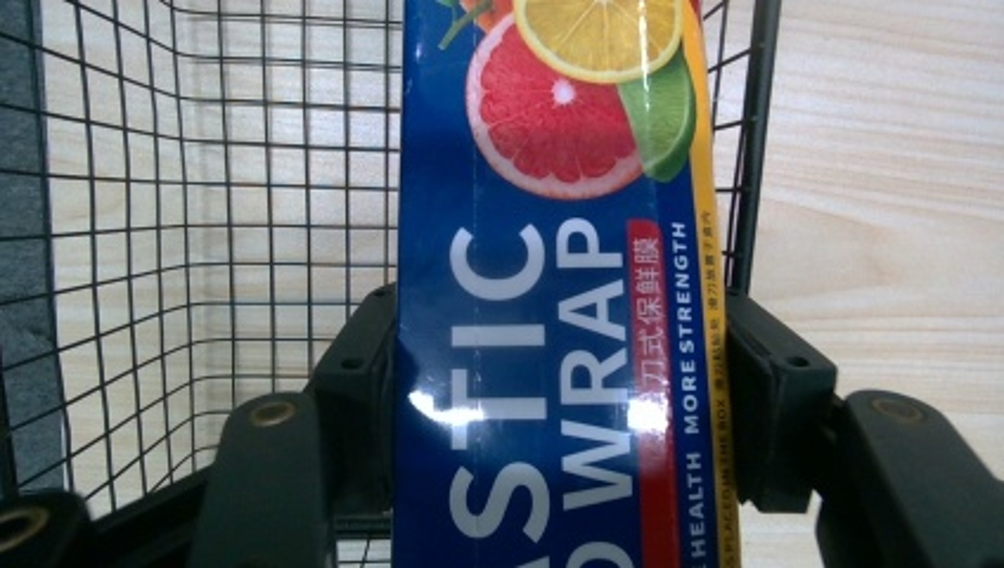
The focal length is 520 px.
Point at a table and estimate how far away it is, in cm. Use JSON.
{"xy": [889, 178], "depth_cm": 18.5}
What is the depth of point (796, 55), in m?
0.17
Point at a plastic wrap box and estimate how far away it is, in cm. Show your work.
Pixel: (557, 294)
Edges: (398, 284), (723, 284)
Span in pixels = 723 - 398 = 325 px
Actual span ≈ 4.7 cm
Distance from the camera = focal length * actual span / span in pixels = 520 * 4.7 / 325 = 7.5 cm
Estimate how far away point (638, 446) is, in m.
0.07
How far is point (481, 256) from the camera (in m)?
0.07
